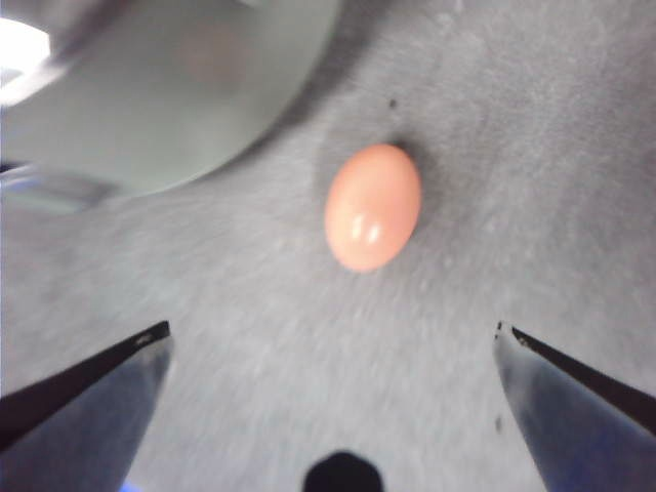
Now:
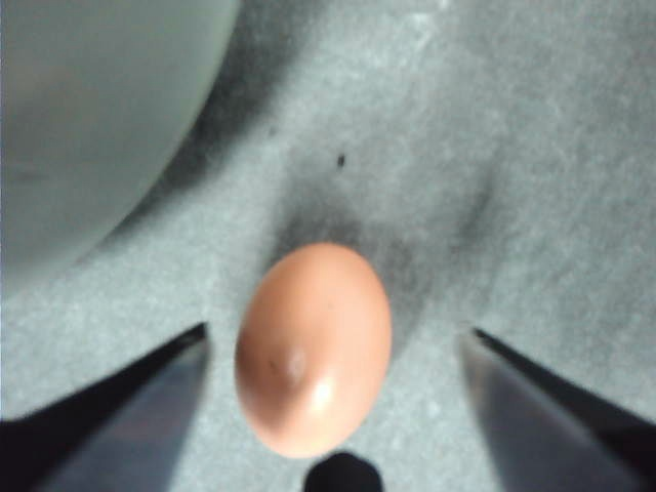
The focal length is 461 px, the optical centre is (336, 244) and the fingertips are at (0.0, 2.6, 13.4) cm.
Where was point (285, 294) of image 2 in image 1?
[355, 182]
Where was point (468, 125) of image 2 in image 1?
[473, 79]
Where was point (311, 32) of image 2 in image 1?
[376, 26]
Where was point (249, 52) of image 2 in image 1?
[339, 40]
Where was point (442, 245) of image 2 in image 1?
[455, 154]
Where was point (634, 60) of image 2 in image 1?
[578, 36]
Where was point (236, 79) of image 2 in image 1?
[330, 56]
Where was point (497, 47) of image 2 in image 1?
[491, 32]
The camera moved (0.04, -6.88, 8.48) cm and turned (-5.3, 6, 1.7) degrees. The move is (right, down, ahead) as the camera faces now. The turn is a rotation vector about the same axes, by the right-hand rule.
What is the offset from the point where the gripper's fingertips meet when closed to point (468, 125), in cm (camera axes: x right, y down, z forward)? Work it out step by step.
Same point in image 1: (473, 79)
Lens distortion: small
Corrected for the turn = (473, 79) rotated by (5.3, -6, -1.7) degrees = (420, 31)
Parallax in y = 31 − 125 = -94 px
Pixels from centre = 31 − 244 = -213 px
Depth = (focal length × move down − pixels from centre × move ahead) ÷ parallax = (461 × (-6.88) − (-213) × 8.48) ÷ (-94) = (-3171.68 − (-1806.24)) ÷ (-94) = -1365.44 ÷ (-94) = 14.5 cm
Right of the camera = (x − centre x) × depth ÷ focal length = (468 − 336) × 14.5 ÷ 461 = 4.2 cm
Down from the camera = (y − centre y) × depth ÷ focal length = (125 − 244) × 14.5 ÷ 461 = -3.7 cm
Offset = (right, down, depth) − fingertips = (4.2, -3.7, 14.5) − (0.0, 2.6, 13.4) = (4.2, -6.3, 1.1) cm
Would closing now pinch that exact spot? no
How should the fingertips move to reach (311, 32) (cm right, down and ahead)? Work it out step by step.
Same point in image 1: (376, 26)
Lens distortion: small
Corrected for the turn = (376, 26) rotated by (5.3, -6, -1.7) degrees = (321, -28)
Parallax in y = -28 − 32 = -60 px
Pixels from centre = -28 − 244 = -272 px
Depth = (focal length × move down − pixels from centre × move ahead) ÷ parallax = (461 × (-6.88) − (-272) × 8.48) ÷ (-60) = (-3171.68 − (-2306.56)) ÷ (-60) = -865.12 ÷ (-60) = 14.4 cm
Right of the camera = (x − centre x) × depth ÷ focal length = (311 − 336) × 14.4 ÷ 461 = -0.8 cm
Down from the camera = (y − centre y) × depth ÷ focal length = (32 − 244) × 14.4 ÷ 461 = -6.6 cm
Offset = (right, down, depth) − fingertips = (-0.8, -6.6, 14.4) − (0.0, 2.6, 13.4) = (-0.8, -9.2, 1.0) cm
Would closing now pinch that exact spot? no
